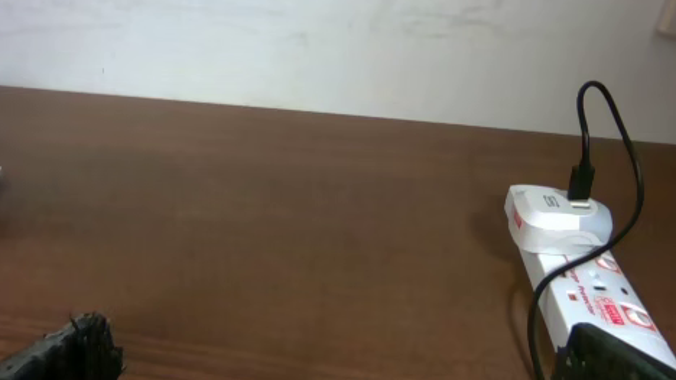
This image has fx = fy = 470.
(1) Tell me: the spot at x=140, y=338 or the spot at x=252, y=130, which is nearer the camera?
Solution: The spot at x=140, y=338.
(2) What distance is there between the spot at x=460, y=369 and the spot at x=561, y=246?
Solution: 0.122 metres.
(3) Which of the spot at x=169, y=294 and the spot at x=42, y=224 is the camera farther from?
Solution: The spot at x=42, y=224.
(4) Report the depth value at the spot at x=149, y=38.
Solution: 0.589 metres.
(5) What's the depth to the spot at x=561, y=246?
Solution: 0.342 metres.
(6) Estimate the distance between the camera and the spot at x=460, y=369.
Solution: 0.294 metres.
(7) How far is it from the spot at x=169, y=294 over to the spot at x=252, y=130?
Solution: 0.272 metres.
